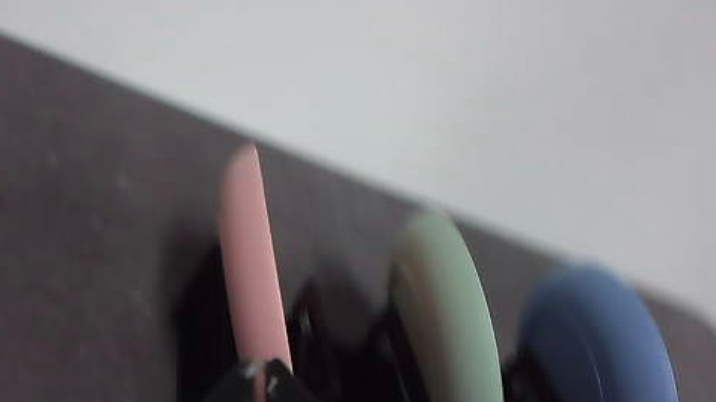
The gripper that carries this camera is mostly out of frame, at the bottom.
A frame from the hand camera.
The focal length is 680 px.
How much does the wrist need to advance for the fingertips to be even with the pink plate at (249, 256) in centimetres? Answer in a sentence.
In the pointing direction, the distance still to close between the jaws and the pink plate at (249, 256) is 22.5 cm.
Sideways, where's the pink plate at (249, 256) compared to the fingertips in centimetres? Answer in a sentence.
Lining my fingers up with the pink plate at (249, 256) takes a sideways move of 0.7 cm left.
